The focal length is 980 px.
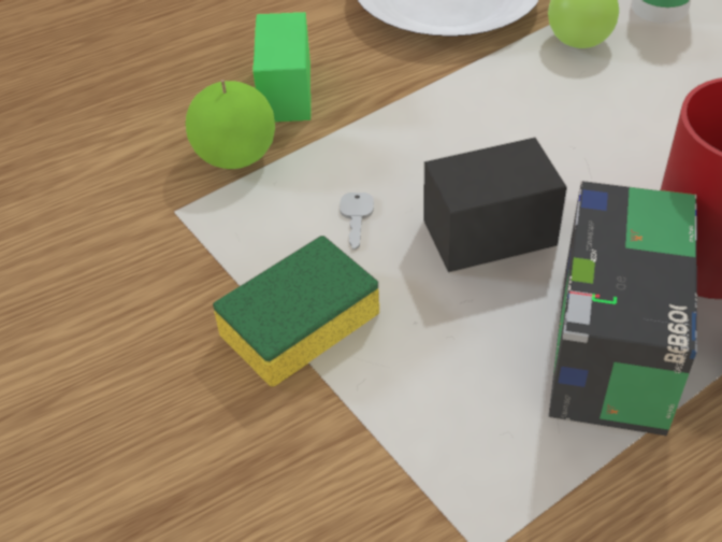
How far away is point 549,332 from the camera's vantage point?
606 mm

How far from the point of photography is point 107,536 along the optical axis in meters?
0.527

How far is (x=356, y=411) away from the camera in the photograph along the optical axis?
0.573 meters

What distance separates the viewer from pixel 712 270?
600 mm

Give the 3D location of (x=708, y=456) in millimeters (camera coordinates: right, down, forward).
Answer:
(196, 104, 544)

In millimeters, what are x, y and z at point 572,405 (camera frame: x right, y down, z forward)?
(120, 76, 550)

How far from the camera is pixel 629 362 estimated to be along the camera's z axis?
1.677ft

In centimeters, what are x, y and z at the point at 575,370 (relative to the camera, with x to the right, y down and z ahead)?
(11.6, 5.4, 52.6)

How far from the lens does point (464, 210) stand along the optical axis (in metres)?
0.603

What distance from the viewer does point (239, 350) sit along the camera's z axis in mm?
596

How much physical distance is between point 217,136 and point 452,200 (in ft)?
0.583

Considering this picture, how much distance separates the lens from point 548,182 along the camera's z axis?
616 millimetres

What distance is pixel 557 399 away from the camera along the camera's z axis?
0.549 metres

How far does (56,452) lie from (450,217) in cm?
27.0

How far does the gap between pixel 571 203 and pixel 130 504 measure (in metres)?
0.354
